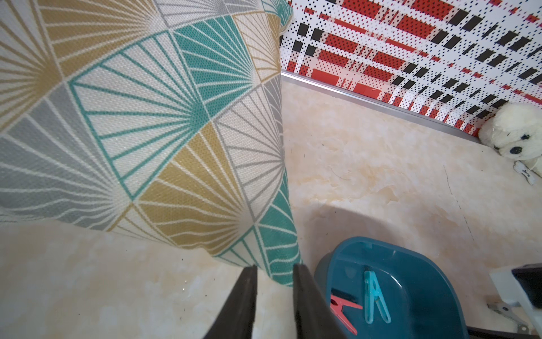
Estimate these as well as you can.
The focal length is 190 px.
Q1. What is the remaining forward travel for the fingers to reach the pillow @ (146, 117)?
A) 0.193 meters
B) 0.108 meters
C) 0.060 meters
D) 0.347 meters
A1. C

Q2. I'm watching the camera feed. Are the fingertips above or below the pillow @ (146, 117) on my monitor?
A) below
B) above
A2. A

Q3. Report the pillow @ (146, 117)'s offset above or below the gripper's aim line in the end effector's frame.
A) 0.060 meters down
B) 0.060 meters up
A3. B

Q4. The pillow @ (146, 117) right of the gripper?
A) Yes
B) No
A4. B

